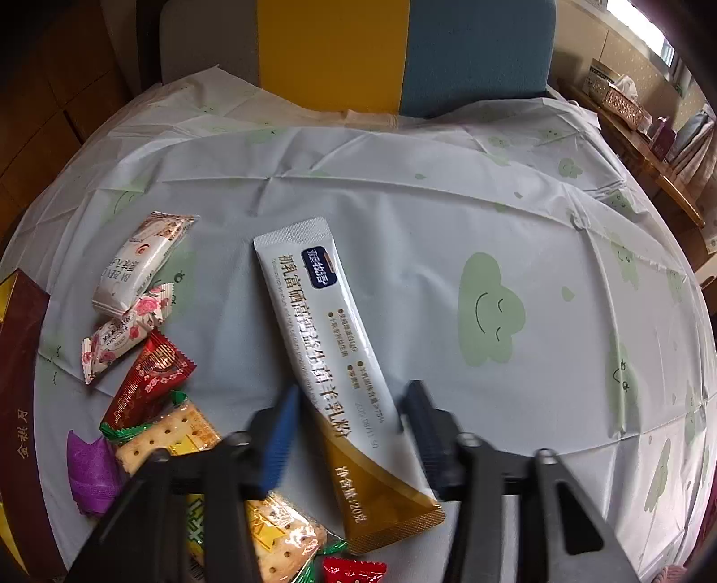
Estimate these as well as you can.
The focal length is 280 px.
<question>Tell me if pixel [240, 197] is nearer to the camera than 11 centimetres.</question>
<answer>No.</answer>
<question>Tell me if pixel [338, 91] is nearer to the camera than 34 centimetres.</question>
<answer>No.</answer>
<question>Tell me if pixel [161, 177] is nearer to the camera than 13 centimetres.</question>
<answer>No.</answer>
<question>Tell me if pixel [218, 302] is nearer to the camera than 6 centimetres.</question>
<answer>No.</answer>
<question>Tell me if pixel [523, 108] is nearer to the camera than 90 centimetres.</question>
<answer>Yes.</answer>
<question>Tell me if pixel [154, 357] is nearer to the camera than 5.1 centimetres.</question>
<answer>No.</answer>
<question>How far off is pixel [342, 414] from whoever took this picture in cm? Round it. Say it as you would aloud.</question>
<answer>Eleven centimetres.</answer>
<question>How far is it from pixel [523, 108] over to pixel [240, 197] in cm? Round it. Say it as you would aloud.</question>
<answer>Sixty-five centimetres.</answer>
